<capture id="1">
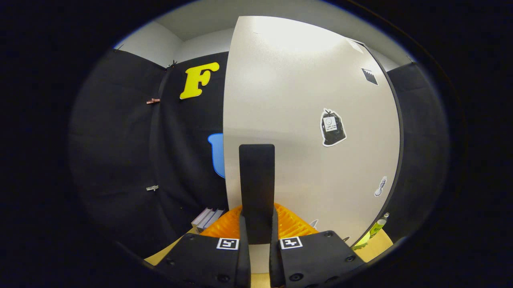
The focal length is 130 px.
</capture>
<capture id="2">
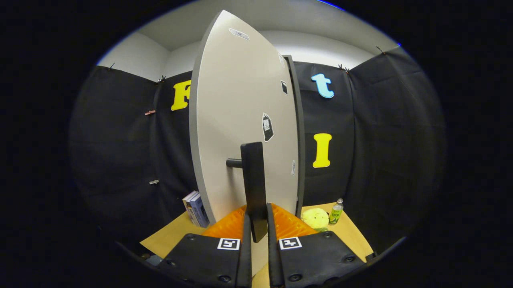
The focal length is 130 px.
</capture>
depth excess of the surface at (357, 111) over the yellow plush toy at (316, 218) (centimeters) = 29.5
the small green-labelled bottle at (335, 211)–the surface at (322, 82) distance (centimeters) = 111.4
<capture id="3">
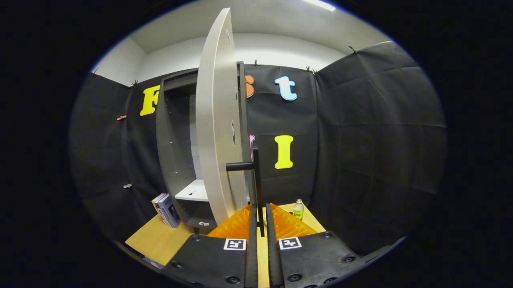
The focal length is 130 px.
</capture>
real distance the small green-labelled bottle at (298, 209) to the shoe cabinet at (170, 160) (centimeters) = 70.9
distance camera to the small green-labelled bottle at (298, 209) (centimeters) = 63.4
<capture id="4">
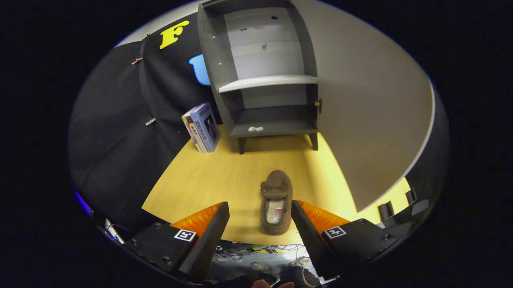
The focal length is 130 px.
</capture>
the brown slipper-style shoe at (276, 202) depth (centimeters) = 34.2
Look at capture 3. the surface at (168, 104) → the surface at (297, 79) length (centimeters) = 109.4
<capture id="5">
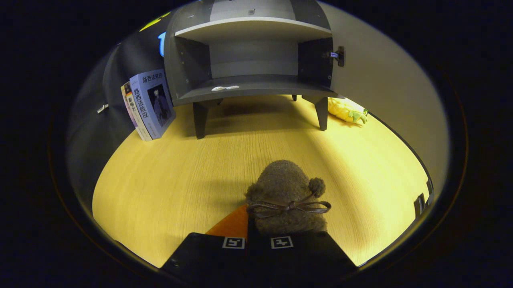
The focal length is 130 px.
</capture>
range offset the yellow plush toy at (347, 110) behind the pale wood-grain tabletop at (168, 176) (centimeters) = 10.7
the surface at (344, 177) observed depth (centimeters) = 20.3
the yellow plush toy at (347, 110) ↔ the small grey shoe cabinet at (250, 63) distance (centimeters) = 40.5
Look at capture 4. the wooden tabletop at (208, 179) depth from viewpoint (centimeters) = 50.2
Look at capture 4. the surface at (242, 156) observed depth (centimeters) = 58.5
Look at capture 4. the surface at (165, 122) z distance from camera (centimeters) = 85.8
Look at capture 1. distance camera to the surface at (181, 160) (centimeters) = 77.6
